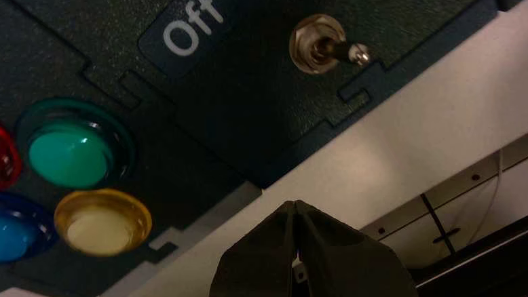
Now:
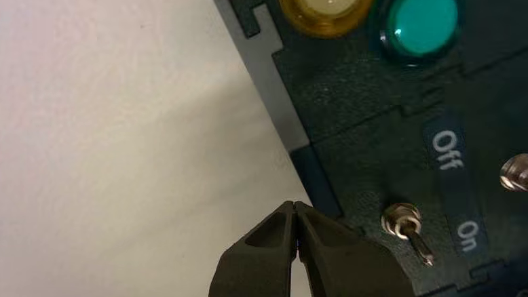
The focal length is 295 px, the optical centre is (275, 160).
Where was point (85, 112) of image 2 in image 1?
out of view
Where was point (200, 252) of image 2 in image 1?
out of view
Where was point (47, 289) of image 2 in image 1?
out of view
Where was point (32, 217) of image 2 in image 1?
out of view
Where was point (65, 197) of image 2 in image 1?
out of view
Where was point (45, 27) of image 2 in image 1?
out of view
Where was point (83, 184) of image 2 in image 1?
out of view
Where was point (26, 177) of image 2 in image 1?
out of view
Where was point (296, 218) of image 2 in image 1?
on the gripper
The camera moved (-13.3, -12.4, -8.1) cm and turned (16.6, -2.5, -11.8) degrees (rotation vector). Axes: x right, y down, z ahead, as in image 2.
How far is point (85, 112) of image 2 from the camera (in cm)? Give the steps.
In image 1: out of view, so can't triangulate
Estimated depth ≈ 20.4 cm
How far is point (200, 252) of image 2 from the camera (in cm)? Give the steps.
In image 1: out of view, so can't triangulate
Estimated depth ≈ 24.1 cm
